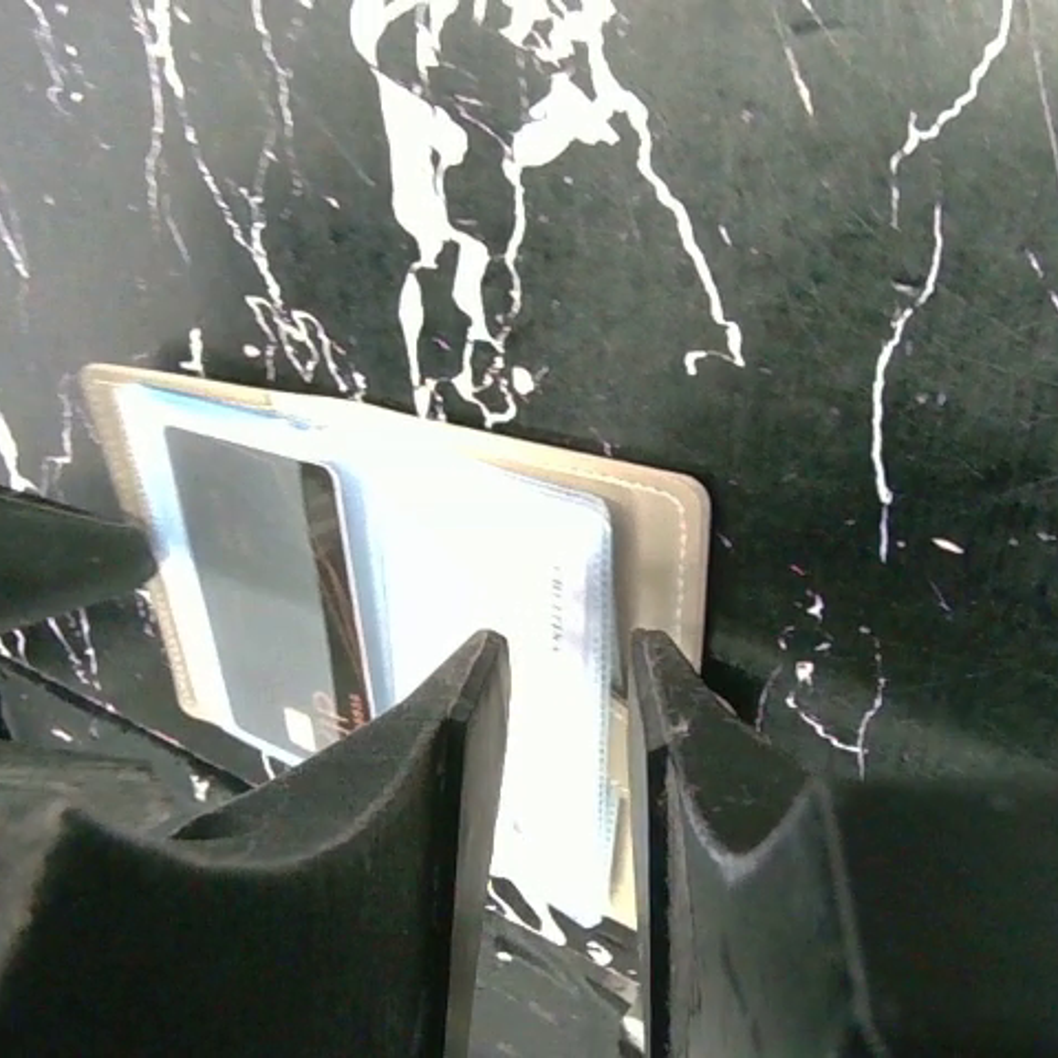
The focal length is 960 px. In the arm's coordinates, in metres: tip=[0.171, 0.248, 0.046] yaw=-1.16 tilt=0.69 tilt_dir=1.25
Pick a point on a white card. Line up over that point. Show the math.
White card: pixel (494, 563)
Where the gripper would land: (659, 571)
Error right in the image ≈ -0.029 m
Error up in the image ≈ -0.002 m
Image right, in the arm's axes = (cos(yaw), sin(yaw)) = (cos(-1.16), sin(-1.16)) = (0.399, -0.917)
Image up, in the arm's axes = (-sin(yaw), cos(yaw)) = (0.917, 0.399)
Move = error right * image right + error up * image up = -0.029 * (0.399, -0.917) + (-0.002) * (0.917, 0.399) = (-0.013, 0.026) m
Goal = tip + move = (0.171, 0.248) + (-0.013, 0.026) = (0.158, 0.274) m
Length of the move = sqrt((-0.013)^2 + 0.026^2) = 0.029 m
Lined up already (within 0.02 m)? 0.029 >= 0.02, so no
